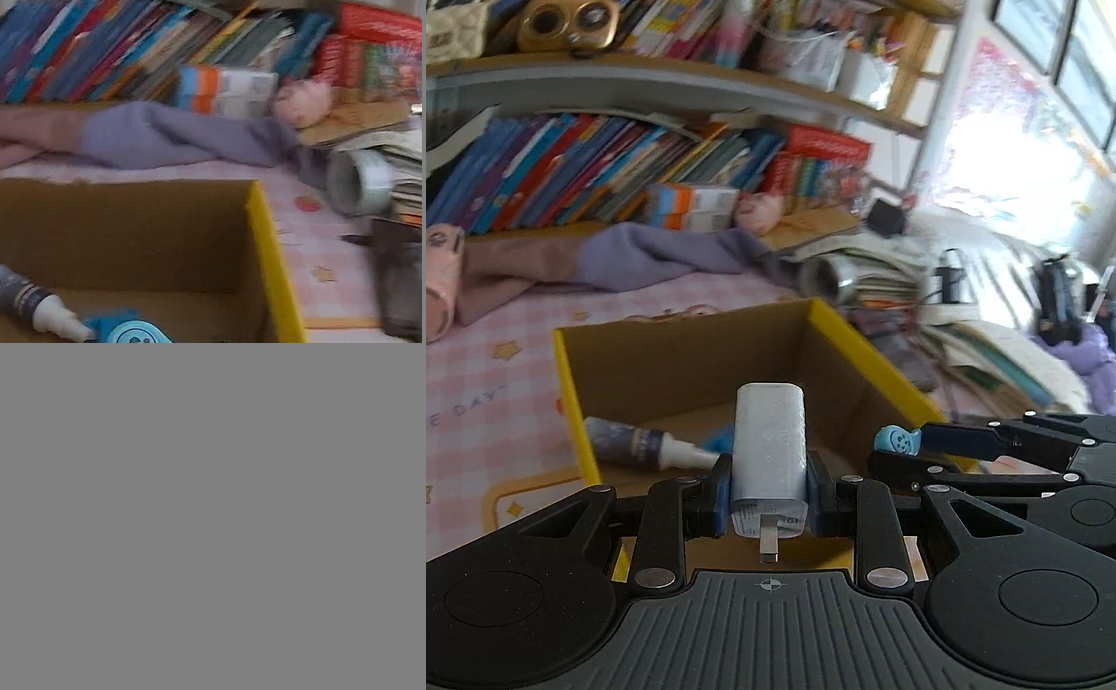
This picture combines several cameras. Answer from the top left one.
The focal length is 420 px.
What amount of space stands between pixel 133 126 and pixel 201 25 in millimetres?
218

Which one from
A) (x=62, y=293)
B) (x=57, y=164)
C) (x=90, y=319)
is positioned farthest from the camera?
(x=57, y=164)

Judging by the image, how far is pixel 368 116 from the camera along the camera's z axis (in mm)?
633

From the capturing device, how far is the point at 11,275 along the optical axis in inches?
12.83

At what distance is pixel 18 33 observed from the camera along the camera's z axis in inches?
25.80

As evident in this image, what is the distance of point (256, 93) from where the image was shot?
66.8 cm

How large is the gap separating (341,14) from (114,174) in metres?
0.477

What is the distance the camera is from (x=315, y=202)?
0.555 metres

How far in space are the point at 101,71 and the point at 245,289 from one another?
0.500 metres

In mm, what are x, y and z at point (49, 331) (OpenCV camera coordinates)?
(-133, 130, 311)

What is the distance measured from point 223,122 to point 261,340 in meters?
0.431

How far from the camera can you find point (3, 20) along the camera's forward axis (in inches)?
25.38

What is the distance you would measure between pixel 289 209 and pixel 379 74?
1.030ft

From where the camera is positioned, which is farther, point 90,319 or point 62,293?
point 62,293

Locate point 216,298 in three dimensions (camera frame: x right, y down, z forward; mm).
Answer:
(6, 114, 372)

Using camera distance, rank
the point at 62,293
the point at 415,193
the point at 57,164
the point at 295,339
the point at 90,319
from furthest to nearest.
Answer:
the point at 57,164
the point at 415,193
the point at 62,293
the point at 90,319
the point at 295,339

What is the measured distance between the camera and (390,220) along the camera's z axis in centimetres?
50.9

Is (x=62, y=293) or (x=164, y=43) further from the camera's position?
(x=164, y=43)

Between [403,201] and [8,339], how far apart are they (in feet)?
1.572

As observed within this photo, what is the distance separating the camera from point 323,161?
0.600 m

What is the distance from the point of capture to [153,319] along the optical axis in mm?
343

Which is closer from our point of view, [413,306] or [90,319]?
[90,319]

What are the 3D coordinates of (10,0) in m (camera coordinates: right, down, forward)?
(-0.318, -0.303, 0.613)
